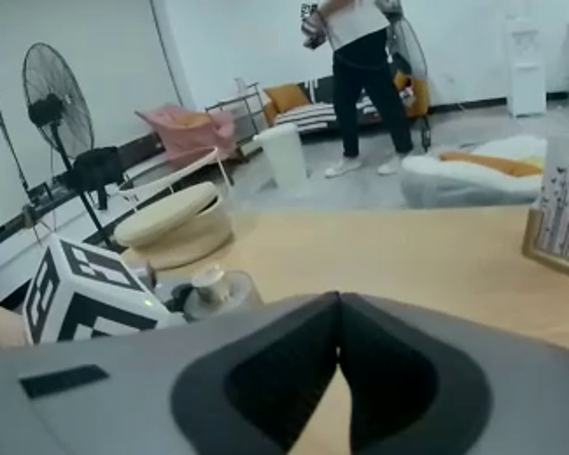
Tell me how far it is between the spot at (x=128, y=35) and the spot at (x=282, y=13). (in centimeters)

It comes to 180.4 cm.

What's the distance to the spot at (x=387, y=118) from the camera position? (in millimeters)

Depth: 1407 mm.

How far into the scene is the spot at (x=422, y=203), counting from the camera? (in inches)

It's 27.5 in away.

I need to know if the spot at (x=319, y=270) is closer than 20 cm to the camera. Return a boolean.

False

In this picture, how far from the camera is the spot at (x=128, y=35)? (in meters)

2.185 m.

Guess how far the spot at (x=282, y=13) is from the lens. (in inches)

It's 101.3 in away.

